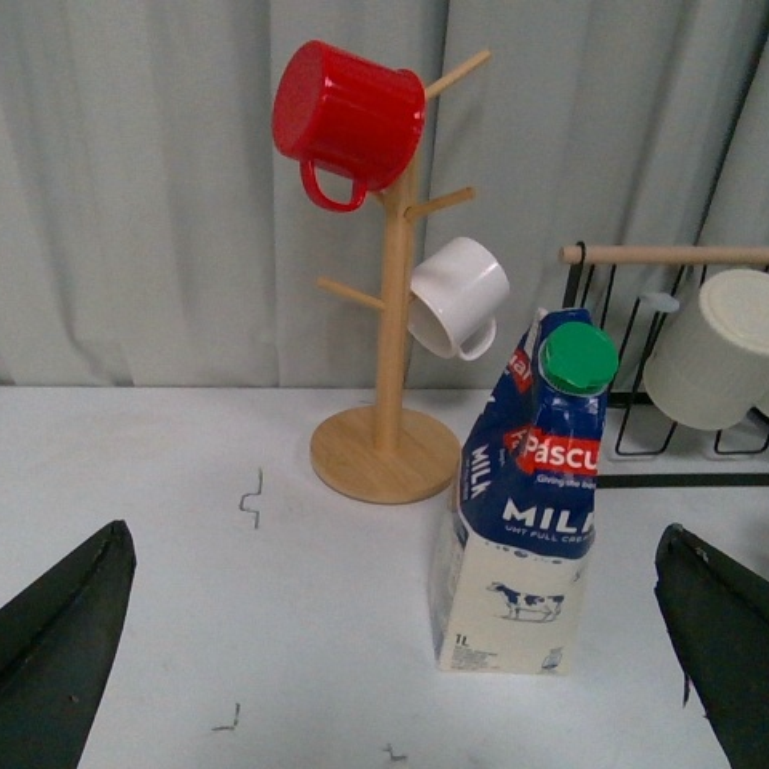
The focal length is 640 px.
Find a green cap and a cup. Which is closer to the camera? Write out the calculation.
Green cap: at (579, 353), depth: about 27.7 cm
Cup: at (348, 112), depth: about 35.9 cm
Comparison: 27.7 < 35.9
Closer: green cap
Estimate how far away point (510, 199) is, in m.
0.51
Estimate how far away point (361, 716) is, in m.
0.34
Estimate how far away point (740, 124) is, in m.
0.49
